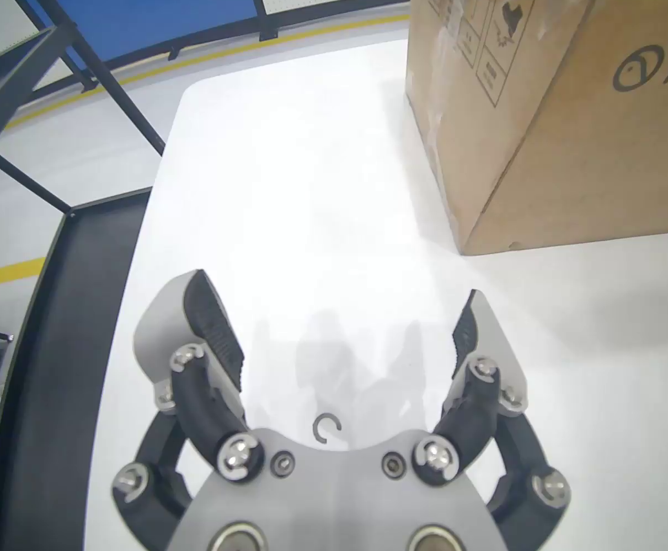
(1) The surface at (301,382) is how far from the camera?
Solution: Close to 7.2 in.
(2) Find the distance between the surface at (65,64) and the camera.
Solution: 62.7 in.
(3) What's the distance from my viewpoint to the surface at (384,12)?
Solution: It's about 67.0 in away.
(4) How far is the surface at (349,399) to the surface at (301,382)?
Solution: They're about 1.4 in apart.
